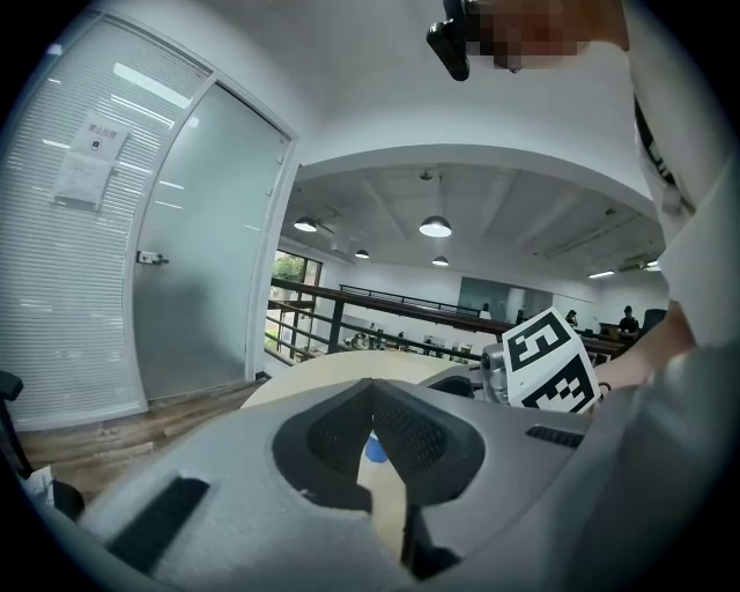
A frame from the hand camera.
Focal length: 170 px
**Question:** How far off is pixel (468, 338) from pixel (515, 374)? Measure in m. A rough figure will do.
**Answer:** 6.74

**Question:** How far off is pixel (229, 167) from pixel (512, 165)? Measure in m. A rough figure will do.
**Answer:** 2.10

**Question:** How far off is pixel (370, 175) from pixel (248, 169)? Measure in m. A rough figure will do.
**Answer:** 2.84

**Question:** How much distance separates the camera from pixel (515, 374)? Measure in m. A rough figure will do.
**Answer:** 0.11

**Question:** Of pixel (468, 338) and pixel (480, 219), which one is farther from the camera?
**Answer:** pixel (468, 338)

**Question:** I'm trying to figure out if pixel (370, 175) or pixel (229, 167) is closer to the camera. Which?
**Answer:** pixel (229, 167)

